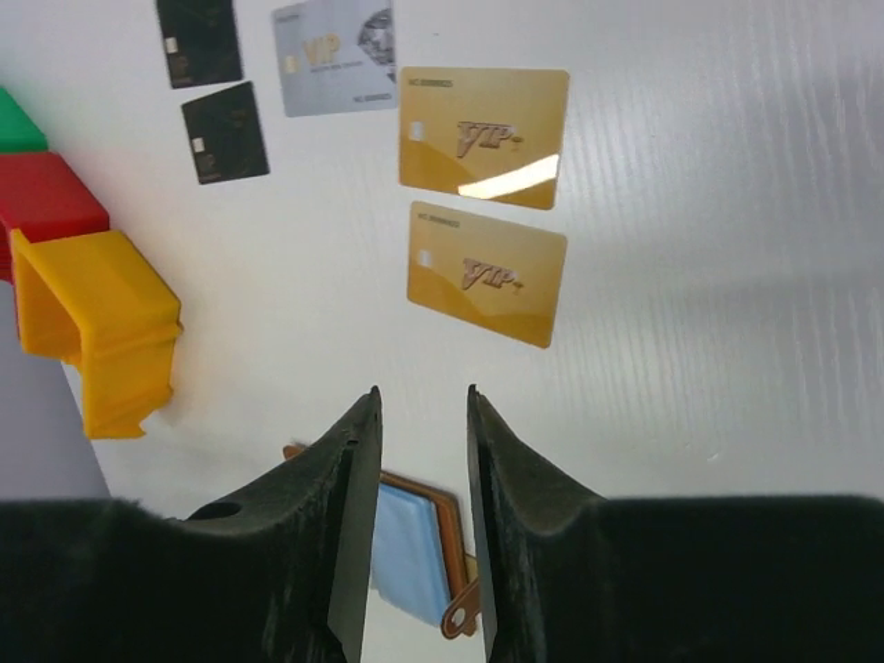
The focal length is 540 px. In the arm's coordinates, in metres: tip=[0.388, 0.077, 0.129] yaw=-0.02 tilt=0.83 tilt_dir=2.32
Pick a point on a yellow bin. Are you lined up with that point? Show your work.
Yellow bin: pixel (97, 310)
Going straight down, the gripper lands at: (588, 316)
Error right in the image: about -0.363 m
Error up in the image: about -0.039 m
Image right, in the arm's axes = (cos(yaw), sin(yaw)) = (cos(-0.02), sin(-0.02)) = (1.000, -0.020)
Image up, in the arm's axes = (-sin(yaw), cos(yaw)) = (0.020, 1.000)
Move = error right * image right + error up * image up = -0.363 * (1.000, -0.020) + (-0.039) * (0.020, 1.000) = (-0.364, -0.032) m
Target = tip + move = (0.388, 0.077) + (-0.364, -0.032) = (0.024, 0.045) m
Distance to move = sqrt((-0.364)^2 + (-0.032)^2) = 0.365 m
Lined up (within 0.02 m)? 0.365 >= 0.02, so no
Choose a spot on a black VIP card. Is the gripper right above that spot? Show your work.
Black VIP card: pixel (223, 120)
Going straight down, the gripper lands at: (588, 316)
Error right in the image: about -0.250 m
Error up in the image: about 0.091 m
Image right, in the arm's axes = (cos(yaw), sin(yaw)) = (cos(-0.02), sin(-0.02)) = (1.000, -0.020)
Image up, in the arm's axes = (-sin(yaw), cos(yaw)) = (0.020, 1.000)
Move = error right * image right + error up * image up = -0.250 * (1.000, -0.020) + 0.091 * (0.020, 1.000) = (-0.248, 0.096) m
Target = tip + move = (0.388, 0.077) + (-0.248, 0.096) = (0.140, 0.173) m
Distance to move = sqrt((-0.248)^2 + 0.096^2) = 0.266 m
Lined up (within 0.02 m)? 0.266 >= 0.02, so no
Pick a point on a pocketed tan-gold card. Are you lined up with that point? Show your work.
Pocketed tan-gold card: pixel (479, 130)
Going straight down, the gripper lands at: (588, 316)
Error right in the image: about -0.054 m
Error up in the image: about 0.077 m
Image right, in the arm's axes = (cos(yaw), sin(yaw)) = (cos(-0.02), sin(-0.02)) = (1.000, -0.020)
Image up, in the arm's axes = (-sin(yaw), cos(yaw)) = (0.020, 1.000)
Move = error right * image right + error up * image up = -0.054 * (1.000, -0.020) + 0.077 * (0.020, 1.000) = (-0.052, 0.078) m
Target = tip + move = (0.388, 0.077) + (-0.052, 0.078) = (0.336, 0.155) m
Distance to move = sqrt((-0.052)^2 + 0.078^2) = 0.094 m
Lined up (within 0.02 m)? 0.094 >= 0.02, so no
